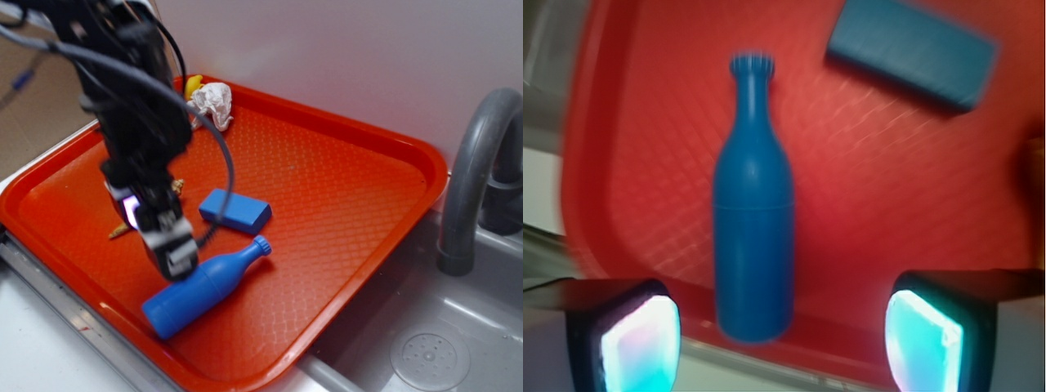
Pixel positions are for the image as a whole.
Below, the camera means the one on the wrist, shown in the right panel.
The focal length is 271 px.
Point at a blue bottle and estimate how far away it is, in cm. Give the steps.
Location: (754, 237)
Edge pixels: (753, 53), (753, 343)
Apparent span = 343 - 53 = 290 px
Physical span ≈ 13.0 cm
Distance = focal length · physical span / apparent span = 271 · 13.0 / 290 = 12.1 cm
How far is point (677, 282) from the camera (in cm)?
15.4
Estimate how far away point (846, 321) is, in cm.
14.4
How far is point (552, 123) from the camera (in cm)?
15.5
